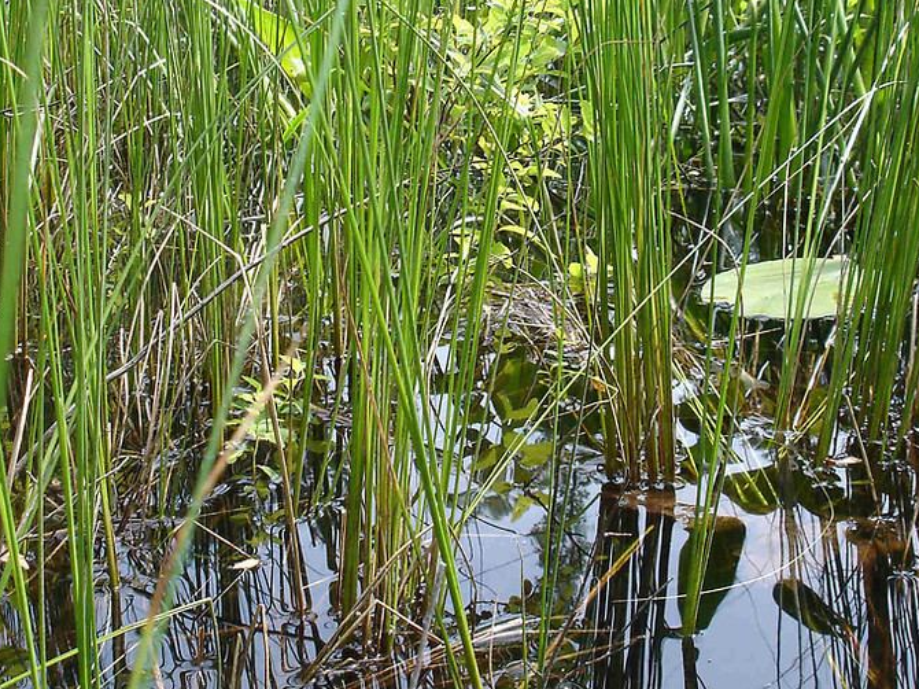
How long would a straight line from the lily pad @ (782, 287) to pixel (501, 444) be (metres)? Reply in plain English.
Just about 0.28m.
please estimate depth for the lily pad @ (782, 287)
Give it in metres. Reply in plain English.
Its depth is about 1.62m.
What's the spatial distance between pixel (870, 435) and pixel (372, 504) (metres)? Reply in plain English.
0.44m
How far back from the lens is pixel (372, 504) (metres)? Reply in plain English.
Close to 1.33m.
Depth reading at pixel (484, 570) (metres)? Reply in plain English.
The camera is 1.42m from pixel (484, 570).
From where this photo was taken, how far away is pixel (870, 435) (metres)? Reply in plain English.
That's 1.50m.
